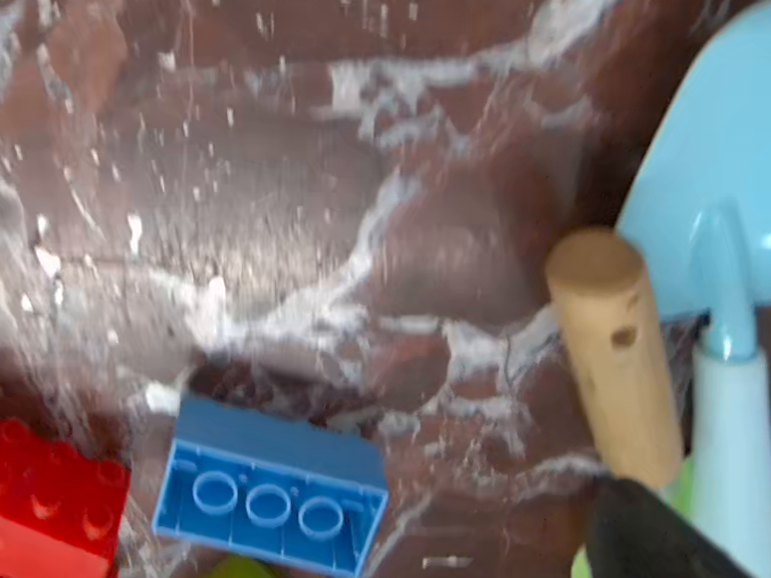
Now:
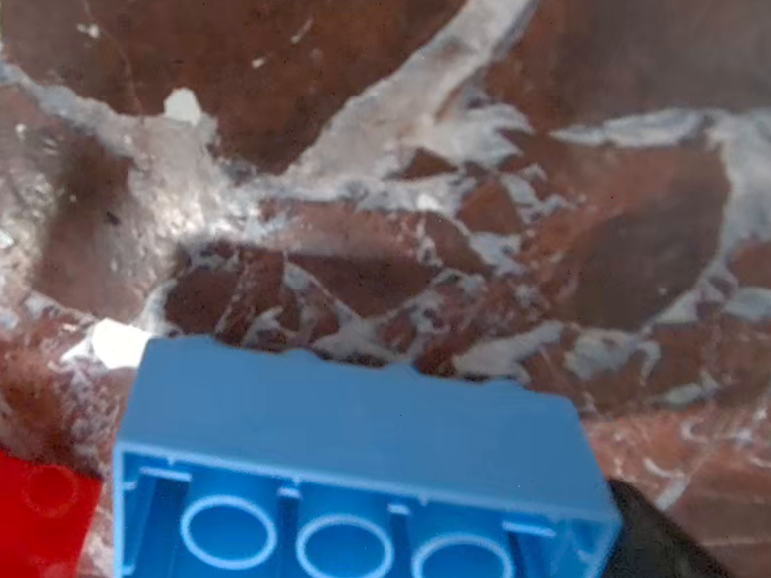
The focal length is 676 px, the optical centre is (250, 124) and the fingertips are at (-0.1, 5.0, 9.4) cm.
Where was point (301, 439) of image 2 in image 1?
[257, 445]
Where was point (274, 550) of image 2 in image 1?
[235, 504]
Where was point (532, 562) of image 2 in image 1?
[352, 517]
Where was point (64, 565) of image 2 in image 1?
[119, 512]
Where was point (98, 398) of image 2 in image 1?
[140, 425]
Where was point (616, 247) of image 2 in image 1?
[403, 374]
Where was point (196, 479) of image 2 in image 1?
[201, 466]
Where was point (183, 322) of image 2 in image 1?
[196, 388]
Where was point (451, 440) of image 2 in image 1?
[322, 452]
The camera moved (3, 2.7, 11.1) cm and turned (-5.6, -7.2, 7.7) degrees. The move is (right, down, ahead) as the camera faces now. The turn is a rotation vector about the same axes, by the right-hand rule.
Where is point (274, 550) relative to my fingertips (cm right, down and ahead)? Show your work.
Match in image 1: (235, 504)
Lens distortion: small, but non-square pixels can throw off triangulation
Depth by eye ≈ 9.7 cm
Right of the camera ≈ 0.4 cm
Down from the camera ≈ 5.8 cm
From the fingertips = (right, down, depth) - fingertips = (0.4, 5.8, 9.7) - (-0.1, 5.0, 9.4) = (0.5, 0.8, 0.3) cm
Between the fingers? yes
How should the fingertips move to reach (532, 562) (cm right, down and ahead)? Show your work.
Match in image 1: (352, 517)
Lens distortion: small, but non-square pixels can throw off triangulation
Depth by eye ≈ 9.5 cm
Right of the camera ≈ 4.0 cm
Down from the camera ≈ 5.8 cm
From the fingertips = (right, down, depth) - fingertips = (4.0, 5.8, 9.5) - (-0.1, 5.0, 9.4) = (4.1, 0.8, 0.1) cm
Between the fingers? maybe
